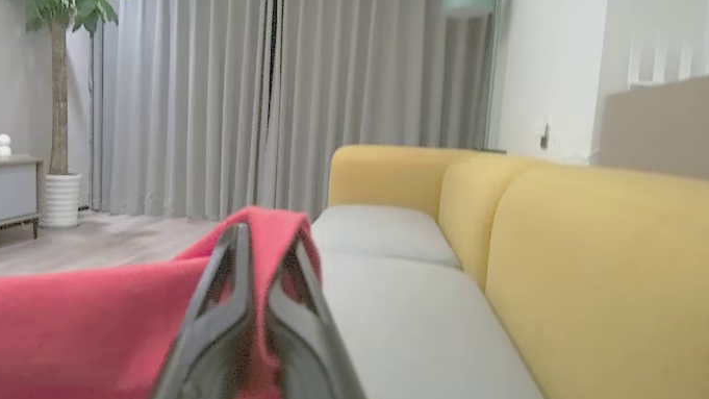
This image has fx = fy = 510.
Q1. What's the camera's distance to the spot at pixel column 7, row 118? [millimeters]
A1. It's about 2905 mm away.

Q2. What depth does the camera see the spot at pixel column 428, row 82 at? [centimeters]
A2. 363.1 cm, roughly.

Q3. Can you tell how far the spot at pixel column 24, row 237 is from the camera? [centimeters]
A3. Approximately 280.6 cm.

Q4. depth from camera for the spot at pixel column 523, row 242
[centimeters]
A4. Maybe 123.5 cm.

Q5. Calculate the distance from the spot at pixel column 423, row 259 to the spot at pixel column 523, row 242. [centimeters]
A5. That's roughly 47.0 cm.

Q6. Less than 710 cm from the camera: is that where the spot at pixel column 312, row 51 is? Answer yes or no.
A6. Yes

